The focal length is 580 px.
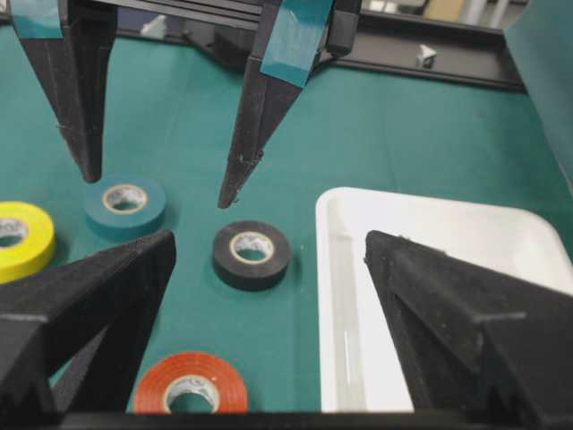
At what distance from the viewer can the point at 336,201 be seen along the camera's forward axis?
20.18 inches

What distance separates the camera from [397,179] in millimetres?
614

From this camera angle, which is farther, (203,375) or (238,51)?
(238,51)

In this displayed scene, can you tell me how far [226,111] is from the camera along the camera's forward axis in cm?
65.9

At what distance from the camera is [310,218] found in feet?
1.802

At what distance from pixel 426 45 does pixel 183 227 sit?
53.7 cm

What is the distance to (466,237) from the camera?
0.545 m

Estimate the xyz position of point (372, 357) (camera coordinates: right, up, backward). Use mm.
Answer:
(67, -102, -442)

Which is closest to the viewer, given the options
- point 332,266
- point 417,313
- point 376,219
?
point 417,313

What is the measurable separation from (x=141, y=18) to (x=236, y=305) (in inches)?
19.92

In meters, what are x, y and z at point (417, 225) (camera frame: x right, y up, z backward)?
(0.123, -0.002, -0.536)

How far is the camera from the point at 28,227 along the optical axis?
1.529 ft

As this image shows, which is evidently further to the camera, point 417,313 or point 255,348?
point 255,348

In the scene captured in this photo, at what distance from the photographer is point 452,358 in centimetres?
11.6

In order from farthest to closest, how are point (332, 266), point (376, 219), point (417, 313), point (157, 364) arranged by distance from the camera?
point (376, 219) > point (332, 266) > point (157, 364) > point (417, 313)

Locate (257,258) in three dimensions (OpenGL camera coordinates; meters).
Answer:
(-0.023, -0.030, -0.499)

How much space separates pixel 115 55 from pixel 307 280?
0.405m

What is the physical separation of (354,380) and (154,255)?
12.54 inches

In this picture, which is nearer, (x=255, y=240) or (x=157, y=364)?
(x=157, y=364)

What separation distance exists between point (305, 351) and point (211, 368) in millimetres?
81

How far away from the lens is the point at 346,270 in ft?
1.655

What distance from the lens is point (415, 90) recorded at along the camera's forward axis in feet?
2.501

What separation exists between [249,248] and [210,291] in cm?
5.7
